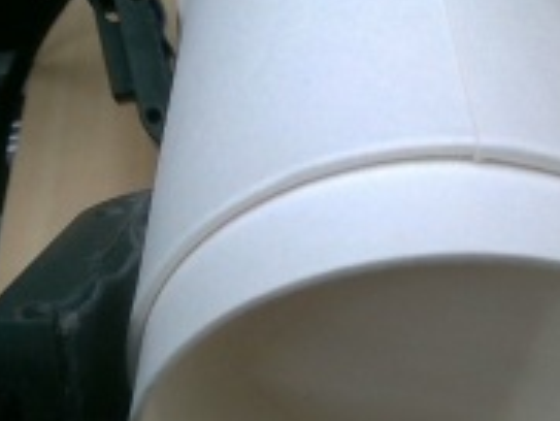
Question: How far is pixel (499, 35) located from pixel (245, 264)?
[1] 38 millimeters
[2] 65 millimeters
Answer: [1] 38 millimeters

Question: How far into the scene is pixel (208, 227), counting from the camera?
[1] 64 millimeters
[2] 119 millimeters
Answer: [1] 64 millimeters

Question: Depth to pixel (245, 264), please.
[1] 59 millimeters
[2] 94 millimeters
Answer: [1] 59 millimeters

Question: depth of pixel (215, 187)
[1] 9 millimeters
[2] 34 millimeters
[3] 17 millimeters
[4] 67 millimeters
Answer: [4] 67 millimeters

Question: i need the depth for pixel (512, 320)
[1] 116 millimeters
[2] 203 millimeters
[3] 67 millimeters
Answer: [3] 67 millimeters

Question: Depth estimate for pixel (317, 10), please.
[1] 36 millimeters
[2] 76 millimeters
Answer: [2] 76 millimeters

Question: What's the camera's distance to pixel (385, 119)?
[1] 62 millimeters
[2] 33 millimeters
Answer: [1] 62 millimeters

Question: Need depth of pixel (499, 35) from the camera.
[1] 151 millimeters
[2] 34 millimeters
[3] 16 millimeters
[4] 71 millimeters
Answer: [4] 71 millimeters

